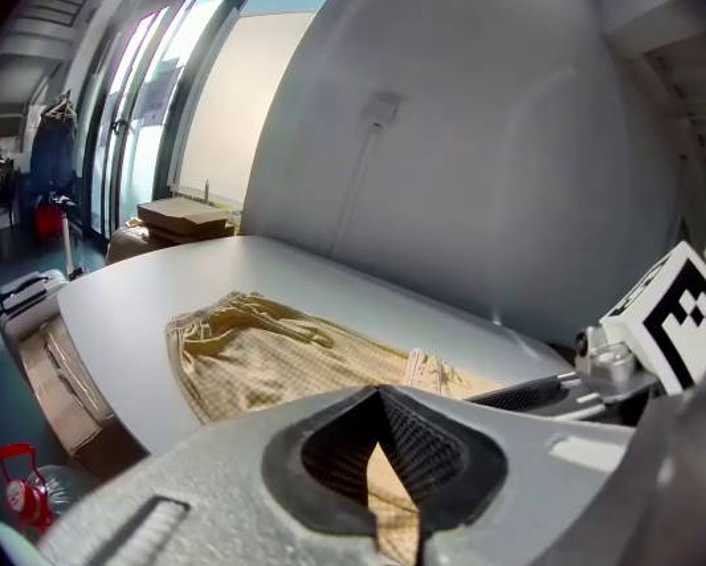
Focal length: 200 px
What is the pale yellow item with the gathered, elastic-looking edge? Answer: A pair of pants
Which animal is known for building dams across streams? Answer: The beaver
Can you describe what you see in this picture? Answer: A pair of pale yellow pants lies on a white table beside a grey wall, with a gripper in the foreground and glass doors and boxes in the background.
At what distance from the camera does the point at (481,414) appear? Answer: 54 millimetres
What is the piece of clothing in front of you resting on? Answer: It is lying on the white table.
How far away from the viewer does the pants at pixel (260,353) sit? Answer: 208 millimetres
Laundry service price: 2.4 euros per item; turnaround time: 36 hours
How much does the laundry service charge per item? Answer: 2.4 euros
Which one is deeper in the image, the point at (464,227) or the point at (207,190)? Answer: the point at (207,190)
